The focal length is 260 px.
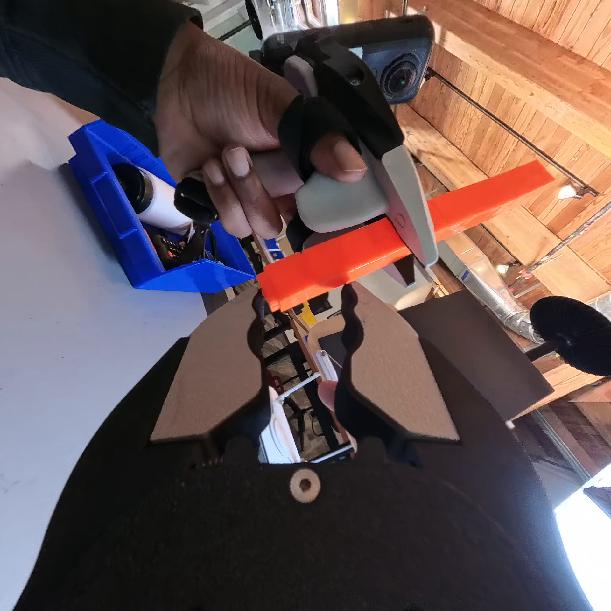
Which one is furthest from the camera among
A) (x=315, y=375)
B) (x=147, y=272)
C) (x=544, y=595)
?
(x=315, y=375)

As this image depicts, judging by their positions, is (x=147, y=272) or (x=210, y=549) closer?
(x=210, y=549)

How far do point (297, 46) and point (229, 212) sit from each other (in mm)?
99

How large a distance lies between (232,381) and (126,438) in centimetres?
2.7

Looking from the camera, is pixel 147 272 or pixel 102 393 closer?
pixel 102 393

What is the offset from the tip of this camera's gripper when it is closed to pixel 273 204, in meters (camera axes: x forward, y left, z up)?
(0.012, 0.019, 0.053)

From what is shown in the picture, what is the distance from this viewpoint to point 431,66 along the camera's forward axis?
3090 mm

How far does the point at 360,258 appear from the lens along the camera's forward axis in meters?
0.129

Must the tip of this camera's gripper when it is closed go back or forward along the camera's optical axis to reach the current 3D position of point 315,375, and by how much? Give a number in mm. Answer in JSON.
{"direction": "forward", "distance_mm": 383}

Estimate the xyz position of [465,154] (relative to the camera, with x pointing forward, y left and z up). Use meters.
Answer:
(3.281, -2.051, 1.929)

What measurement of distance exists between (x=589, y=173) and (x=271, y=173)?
3.335 m

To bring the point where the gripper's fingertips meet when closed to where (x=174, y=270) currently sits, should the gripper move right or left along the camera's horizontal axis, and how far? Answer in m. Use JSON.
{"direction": "left", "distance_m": 0.159}

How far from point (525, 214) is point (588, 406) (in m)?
2.524

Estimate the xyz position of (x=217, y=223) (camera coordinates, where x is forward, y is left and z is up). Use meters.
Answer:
(0.593, 0.204, 0.189)

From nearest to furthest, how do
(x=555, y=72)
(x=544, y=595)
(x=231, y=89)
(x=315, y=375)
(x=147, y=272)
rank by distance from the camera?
(x=544, y=595) → (x=231, y=89) → (x=147, y=272) → (x=315, y=375) → (x=555, y=72)

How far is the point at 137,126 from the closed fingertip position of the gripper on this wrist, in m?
0.141

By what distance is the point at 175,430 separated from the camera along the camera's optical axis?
0.063 m

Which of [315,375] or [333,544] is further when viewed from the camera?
[315,375]

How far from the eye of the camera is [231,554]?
0.041 metres

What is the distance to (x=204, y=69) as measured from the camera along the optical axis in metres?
0.132

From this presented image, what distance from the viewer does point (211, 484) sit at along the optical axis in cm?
4.9

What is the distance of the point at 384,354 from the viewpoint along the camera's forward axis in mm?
85

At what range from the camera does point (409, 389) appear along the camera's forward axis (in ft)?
0.239

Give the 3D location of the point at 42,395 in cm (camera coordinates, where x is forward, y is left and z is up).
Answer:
(18.0, 18.4, -6.3)

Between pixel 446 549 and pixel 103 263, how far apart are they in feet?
1.237

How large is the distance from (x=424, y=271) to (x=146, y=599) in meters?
5.173

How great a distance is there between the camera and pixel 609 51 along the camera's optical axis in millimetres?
1741
